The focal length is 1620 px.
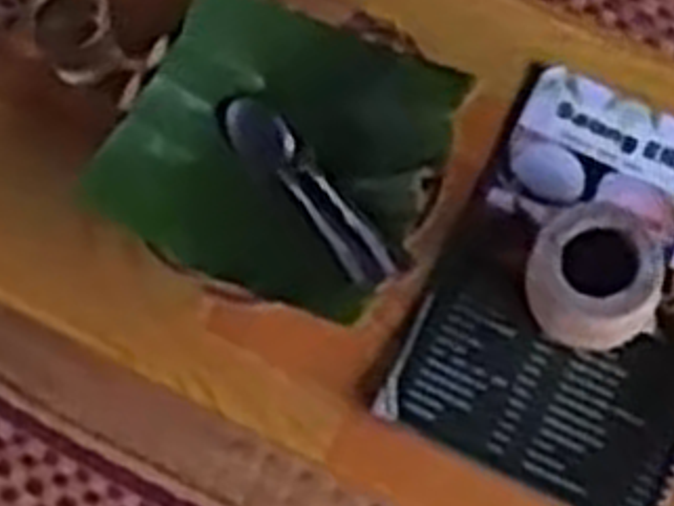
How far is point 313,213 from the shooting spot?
1.168m

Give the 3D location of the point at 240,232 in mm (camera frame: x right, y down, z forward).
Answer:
(-67, -15, 1158)

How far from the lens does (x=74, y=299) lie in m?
1.180

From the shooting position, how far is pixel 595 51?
123.6cm

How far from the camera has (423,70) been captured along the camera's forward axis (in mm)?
1181

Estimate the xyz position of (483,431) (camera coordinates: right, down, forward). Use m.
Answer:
(0.104, 0.125, 1.150)

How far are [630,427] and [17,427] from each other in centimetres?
59.5

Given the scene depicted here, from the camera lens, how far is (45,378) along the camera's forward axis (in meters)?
1.487

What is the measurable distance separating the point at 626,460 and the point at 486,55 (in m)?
0.327

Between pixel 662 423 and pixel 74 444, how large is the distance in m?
0.570

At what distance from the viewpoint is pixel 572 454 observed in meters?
1.143

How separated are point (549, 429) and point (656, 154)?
22.3cm

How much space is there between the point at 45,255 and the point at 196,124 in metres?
0.140

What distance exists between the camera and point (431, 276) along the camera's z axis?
3.794 feet

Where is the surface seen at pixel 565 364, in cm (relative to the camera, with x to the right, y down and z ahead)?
(16.5, 8.1, 117.0)

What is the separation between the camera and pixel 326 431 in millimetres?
1153

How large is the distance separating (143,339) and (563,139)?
1.115 ft

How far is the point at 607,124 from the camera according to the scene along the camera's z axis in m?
1.210
